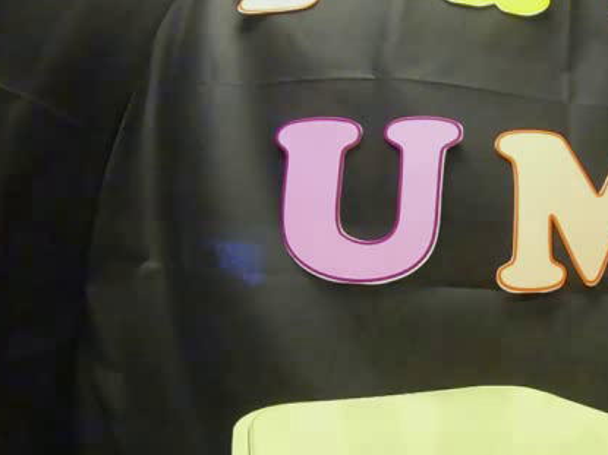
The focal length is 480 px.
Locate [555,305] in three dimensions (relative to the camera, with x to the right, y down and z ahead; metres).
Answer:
(0.378, 0.136, 0.619)

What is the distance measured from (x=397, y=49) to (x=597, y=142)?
392mm

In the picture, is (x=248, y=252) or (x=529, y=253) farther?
(x=248, y=252)

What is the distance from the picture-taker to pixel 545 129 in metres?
0.668

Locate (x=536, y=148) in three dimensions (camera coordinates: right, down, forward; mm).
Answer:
(361, -151, 663)

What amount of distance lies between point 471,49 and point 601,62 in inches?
9.64

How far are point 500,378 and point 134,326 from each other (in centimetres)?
64.8

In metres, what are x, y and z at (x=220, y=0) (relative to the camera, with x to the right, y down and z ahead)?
(-0.229, -0.507, 0.853)

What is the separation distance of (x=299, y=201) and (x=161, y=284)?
0.981ft

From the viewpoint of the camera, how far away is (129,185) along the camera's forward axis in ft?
2.740

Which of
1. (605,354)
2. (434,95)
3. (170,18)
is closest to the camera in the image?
(605,354)

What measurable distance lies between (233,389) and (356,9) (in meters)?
0.773

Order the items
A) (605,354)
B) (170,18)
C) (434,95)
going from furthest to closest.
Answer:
(170,18), (434,95), (605,354)

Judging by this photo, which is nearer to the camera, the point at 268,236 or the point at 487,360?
the point at 487,360

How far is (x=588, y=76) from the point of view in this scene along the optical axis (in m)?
0.667

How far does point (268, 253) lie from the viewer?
749 millimetres

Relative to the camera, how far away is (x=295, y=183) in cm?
75.1

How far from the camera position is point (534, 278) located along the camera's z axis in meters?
0.632

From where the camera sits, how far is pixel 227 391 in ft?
2.461

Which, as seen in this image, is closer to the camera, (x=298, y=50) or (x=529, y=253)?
(x=529, y=253)

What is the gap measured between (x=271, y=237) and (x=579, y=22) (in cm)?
71.2

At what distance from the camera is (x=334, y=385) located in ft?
2.292

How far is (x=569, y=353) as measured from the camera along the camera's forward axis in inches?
23.74
